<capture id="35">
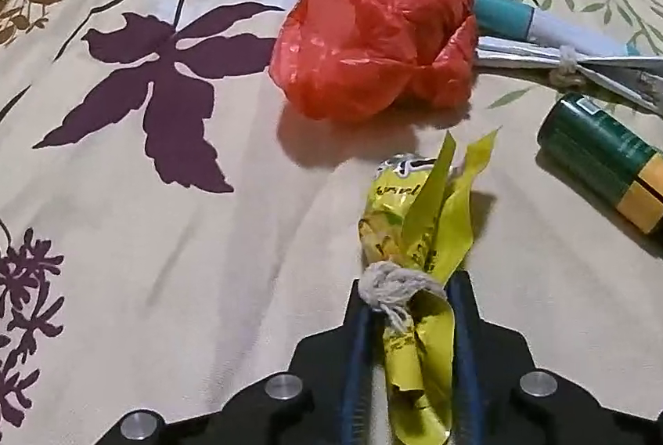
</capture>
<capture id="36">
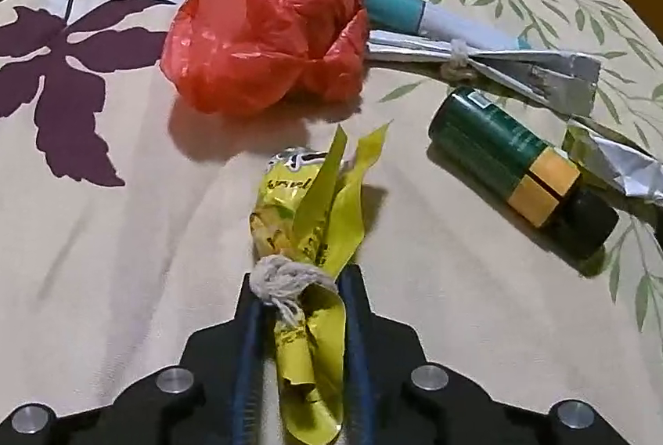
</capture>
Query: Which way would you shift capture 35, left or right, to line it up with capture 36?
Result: Left.
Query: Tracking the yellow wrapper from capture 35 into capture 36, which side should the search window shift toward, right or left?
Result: Left.
